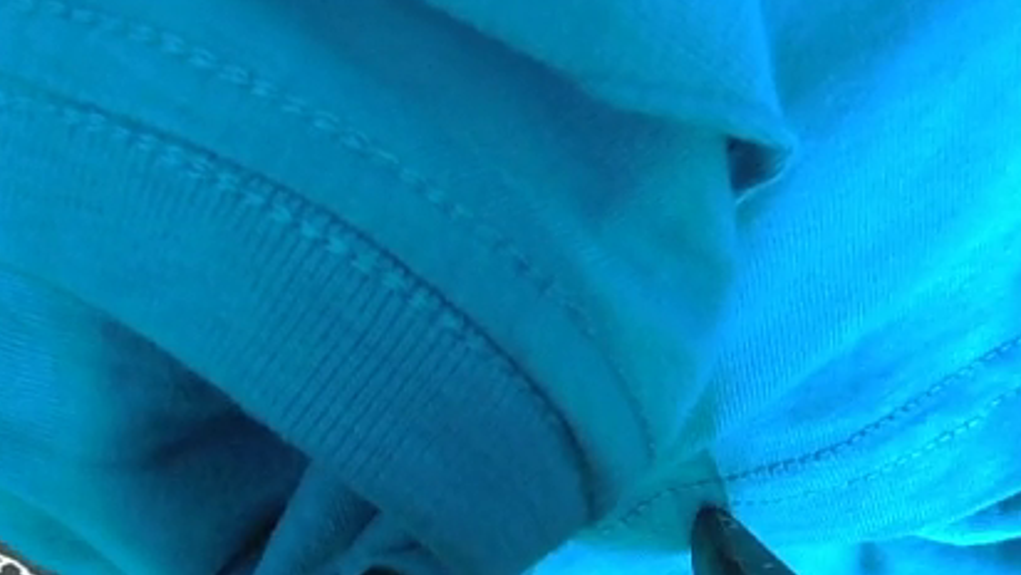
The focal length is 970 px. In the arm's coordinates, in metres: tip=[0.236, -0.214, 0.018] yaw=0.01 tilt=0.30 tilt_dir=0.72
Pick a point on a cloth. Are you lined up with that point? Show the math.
Cloth: pixel (452, 201)
Going straight down, the gripper lands at: (588, 535)
Offset right in the picture ≈ -0.018 m
Offset up in the picture ≈ 0.070 m
Picture right, in the arm's axes = (cos(yaw), sin(yaw)) = (cos(0.01), sin(0.01)) = (1.000, 0.010)
Picture up, in the arm's axes = (-sin(yaw), cos(yaw)) = (-0.010, 1.000)
Move = offset right × picture right + offset up × picture up = -0.018 × (1.000, 0.010) + 0.070 × (-0.010, 1.000) = (-0.019, 0.070) m
Target = tip + move = (0.236, -0.214) + (-0.019, 0.070) = (0.217, -0.144) m
Length of the move = √((-0.019)² + 0.070²) = 0.073 m
Lined up (within 0.02 m)? 0.073 ≥ 0.02, so no
